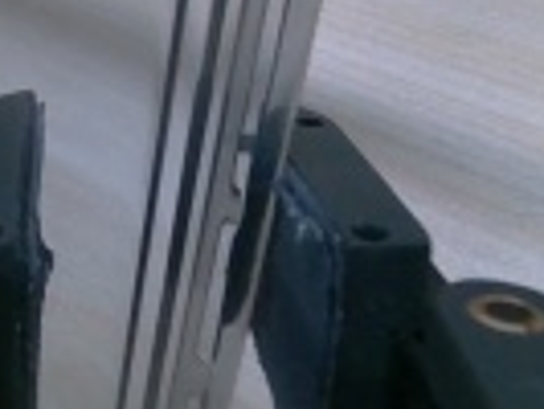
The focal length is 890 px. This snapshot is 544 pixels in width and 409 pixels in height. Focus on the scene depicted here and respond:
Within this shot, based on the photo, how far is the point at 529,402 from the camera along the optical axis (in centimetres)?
6.7

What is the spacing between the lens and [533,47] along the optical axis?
16.9 cm

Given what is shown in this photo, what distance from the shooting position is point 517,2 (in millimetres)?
173

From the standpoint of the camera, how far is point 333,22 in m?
0.180

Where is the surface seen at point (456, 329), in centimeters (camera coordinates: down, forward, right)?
(0.9, 7.5, 1.3)

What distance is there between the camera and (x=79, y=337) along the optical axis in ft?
0.552

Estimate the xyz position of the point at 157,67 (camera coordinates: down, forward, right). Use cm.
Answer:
(-2.9, 18.4, -2.4)

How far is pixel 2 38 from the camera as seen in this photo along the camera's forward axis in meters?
0.197

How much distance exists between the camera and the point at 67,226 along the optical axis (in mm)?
176

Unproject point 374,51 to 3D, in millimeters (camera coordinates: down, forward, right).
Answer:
(-29, 175, 18)

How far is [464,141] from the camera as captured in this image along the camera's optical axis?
0.165 meters

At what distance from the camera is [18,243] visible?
75mm
